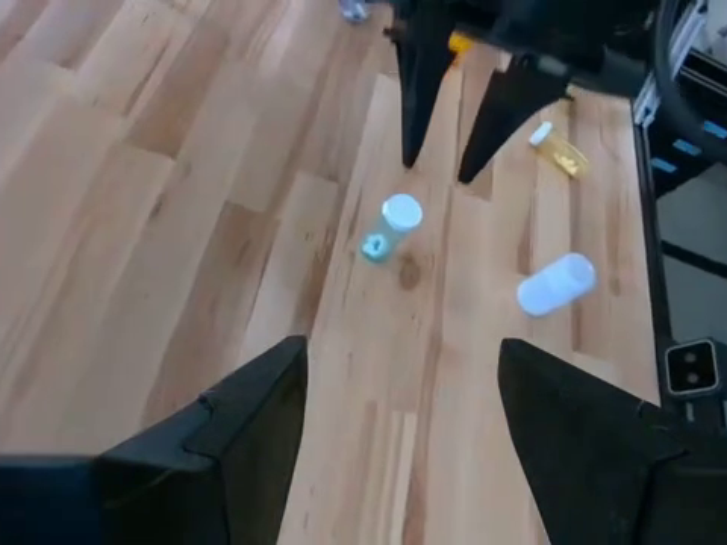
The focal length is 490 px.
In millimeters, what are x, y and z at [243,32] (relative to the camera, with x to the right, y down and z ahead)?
(-108, -216, 442)

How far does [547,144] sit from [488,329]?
230 mm

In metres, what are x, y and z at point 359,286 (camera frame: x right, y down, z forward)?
(-0.003, 0.011, 0.378)

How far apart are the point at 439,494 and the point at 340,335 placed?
130mm

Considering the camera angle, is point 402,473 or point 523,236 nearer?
point 402,473

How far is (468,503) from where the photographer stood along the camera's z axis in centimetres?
33.9

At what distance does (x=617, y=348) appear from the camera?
438 millimetres

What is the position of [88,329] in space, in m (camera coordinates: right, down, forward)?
(-0.171, 0.035, 0.304)

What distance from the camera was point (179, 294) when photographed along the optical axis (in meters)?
0.331

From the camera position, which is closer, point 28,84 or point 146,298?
point 146,298

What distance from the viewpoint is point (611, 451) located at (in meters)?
0.066

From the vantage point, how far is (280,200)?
15.16 inches

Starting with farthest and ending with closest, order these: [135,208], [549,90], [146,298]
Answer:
[135,208] → [146,298] → [549,90]

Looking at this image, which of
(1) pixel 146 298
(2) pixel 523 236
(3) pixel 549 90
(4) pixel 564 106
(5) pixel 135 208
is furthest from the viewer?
(4) pixel 564 106

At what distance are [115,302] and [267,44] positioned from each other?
0.886 feet

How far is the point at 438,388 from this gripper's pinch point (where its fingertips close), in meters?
0.269

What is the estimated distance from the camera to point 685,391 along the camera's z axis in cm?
41.0

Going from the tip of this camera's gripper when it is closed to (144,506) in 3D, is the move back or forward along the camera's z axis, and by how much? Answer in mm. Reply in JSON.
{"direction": "back", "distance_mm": 68}

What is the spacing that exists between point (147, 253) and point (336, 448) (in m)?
0.184

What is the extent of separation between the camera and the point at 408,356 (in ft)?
1.206

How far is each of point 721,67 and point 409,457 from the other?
28.12 inches

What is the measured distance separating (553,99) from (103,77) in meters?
0.327

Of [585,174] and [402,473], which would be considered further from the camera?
[585,174]

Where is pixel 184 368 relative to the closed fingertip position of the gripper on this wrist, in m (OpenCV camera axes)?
(-0.126, 0.042, 0.205)

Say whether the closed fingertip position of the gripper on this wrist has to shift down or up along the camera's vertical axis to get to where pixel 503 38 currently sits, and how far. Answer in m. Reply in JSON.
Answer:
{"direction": "up", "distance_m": 0.139}

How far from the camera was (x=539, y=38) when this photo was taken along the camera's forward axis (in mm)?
250

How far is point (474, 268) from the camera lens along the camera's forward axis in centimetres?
42.0
